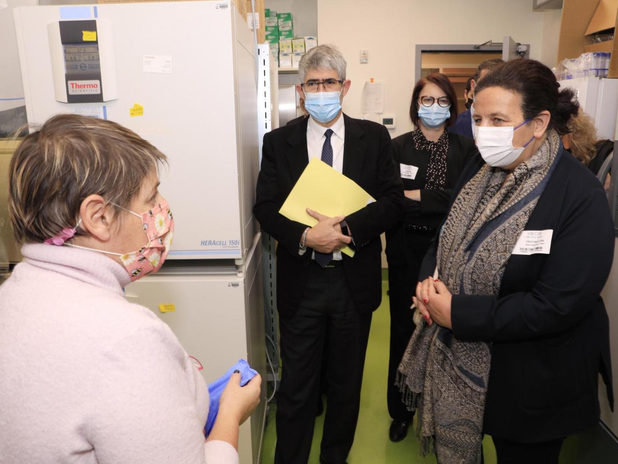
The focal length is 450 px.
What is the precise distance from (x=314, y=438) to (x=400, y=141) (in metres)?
1.55

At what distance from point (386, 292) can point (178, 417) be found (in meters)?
3.90

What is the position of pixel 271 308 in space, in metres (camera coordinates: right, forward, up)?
(-0.20, 2.37, -0.40)

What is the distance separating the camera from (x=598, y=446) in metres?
1.85

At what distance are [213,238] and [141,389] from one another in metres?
1.02

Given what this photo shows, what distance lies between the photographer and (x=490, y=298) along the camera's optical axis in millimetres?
1258

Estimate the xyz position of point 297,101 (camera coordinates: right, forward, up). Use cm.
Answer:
(-12, 463, 135)

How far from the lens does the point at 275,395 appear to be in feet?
8.38

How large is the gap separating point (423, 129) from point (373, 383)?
1553mm

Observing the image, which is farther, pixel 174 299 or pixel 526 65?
pixel 174 299

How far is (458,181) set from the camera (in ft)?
5.22

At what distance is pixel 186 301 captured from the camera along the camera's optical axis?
1.62 m

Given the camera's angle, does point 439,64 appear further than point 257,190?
Yes

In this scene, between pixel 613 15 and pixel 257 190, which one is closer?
pixel 257 190

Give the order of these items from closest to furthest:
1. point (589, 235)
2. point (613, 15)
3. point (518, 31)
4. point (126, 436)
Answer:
1. point (126, 436)
2. point (589, 235)
3. point (613, 15)
4. point (518, 31)

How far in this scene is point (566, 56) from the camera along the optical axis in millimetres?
3096

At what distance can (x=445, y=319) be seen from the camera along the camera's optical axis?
4.33 feet

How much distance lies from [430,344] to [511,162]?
25.3 inches

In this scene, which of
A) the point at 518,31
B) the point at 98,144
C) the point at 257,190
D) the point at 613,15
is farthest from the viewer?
the point at 518,31

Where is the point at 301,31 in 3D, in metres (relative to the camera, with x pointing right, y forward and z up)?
(-0.07, 4.54, 2.03)

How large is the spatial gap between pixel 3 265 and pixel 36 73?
883 mm

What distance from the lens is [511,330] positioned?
3.96 feet

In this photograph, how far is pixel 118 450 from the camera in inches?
22.6
